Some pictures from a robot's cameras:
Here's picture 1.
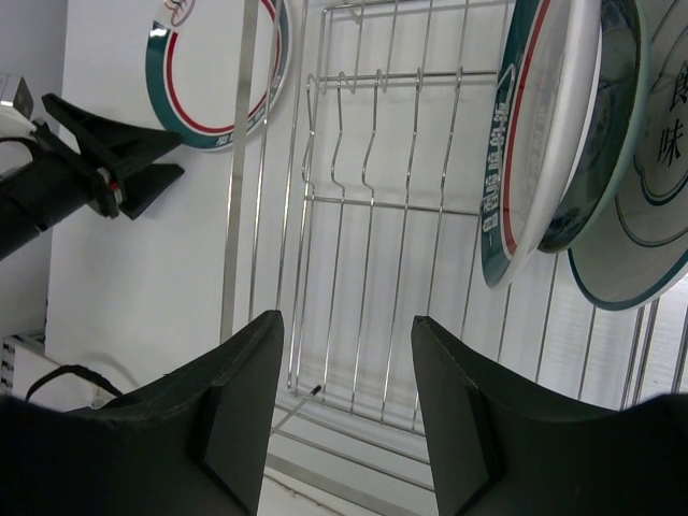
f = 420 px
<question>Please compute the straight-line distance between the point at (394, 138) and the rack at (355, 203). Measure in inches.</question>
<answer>About 2.7 inches</answer>
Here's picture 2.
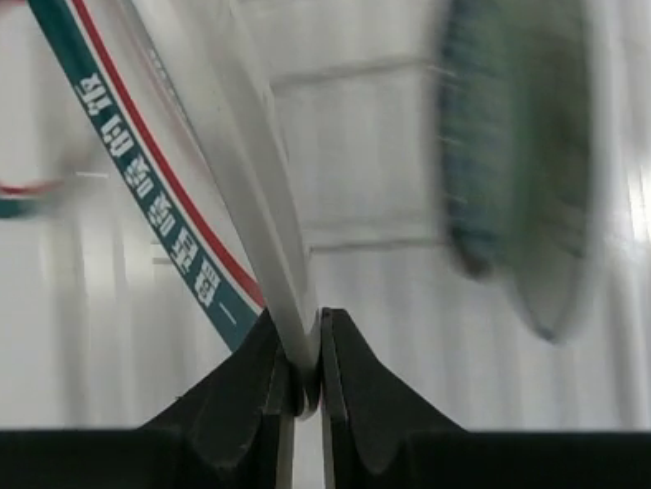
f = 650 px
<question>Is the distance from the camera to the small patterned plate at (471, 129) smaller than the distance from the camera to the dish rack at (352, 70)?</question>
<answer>Yes</answer>
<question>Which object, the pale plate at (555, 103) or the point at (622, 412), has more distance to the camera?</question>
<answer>The point at (622, 412)</answer>
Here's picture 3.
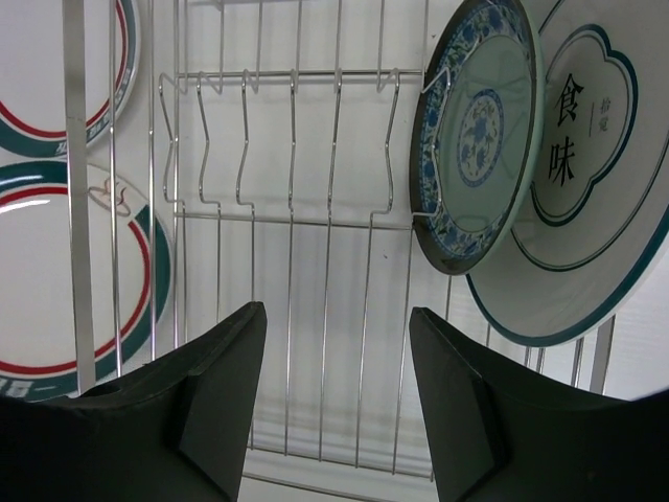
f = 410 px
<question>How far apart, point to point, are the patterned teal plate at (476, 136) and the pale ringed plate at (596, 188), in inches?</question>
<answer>About 3.1 inches</answer>
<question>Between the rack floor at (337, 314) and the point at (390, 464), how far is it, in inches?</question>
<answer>About 5.3 inches</answer>
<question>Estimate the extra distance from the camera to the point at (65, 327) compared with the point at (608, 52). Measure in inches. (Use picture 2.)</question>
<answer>About 5.6 inches</answer>
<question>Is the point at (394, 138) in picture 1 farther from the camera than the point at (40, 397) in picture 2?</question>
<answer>No</answer>
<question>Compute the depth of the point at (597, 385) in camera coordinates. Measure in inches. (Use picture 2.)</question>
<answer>About 15.0 inches</answer>
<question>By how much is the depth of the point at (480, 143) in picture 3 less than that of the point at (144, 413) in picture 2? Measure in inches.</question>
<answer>10.4 inches</answer>
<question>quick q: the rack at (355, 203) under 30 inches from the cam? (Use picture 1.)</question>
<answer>Yes</answer>
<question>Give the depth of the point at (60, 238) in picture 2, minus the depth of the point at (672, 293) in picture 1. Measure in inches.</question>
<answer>8.7 inches</answer>
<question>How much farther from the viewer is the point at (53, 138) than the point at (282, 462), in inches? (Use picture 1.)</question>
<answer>About 2.1 inches</answer>
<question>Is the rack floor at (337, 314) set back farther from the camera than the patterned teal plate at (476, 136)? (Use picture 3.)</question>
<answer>Yes</answer>
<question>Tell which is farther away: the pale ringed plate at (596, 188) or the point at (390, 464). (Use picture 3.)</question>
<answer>The point at (390, 464)</answer>
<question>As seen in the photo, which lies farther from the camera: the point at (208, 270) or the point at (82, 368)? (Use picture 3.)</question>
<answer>The point at (208, 270)</answer>
